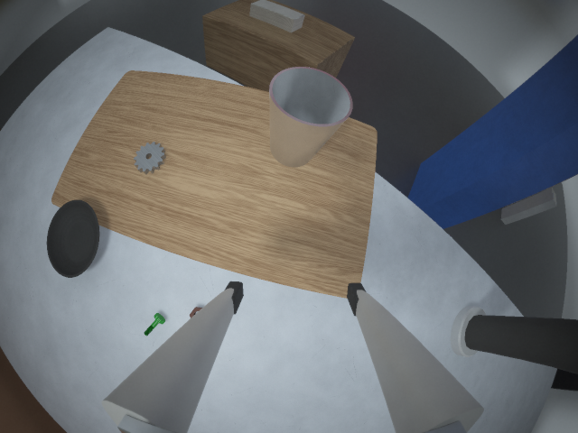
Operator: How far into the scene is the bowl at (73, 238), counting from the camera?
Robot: Around 22.9 cm
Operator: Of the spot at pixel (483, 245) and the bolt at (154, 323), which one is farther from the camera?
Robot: The spot at pixel (483, 245)
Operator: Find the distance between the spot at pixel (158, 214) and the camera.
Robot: Around 26.7 cm
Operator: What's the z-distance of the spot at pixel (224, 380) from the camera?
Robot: Around 22.8 cm
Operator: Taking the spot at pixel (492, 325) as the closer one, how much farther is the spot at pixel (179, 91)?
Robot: Around 9.0 cm
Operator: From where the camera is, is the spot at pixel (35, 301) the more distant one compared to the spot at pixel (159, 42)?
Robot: No
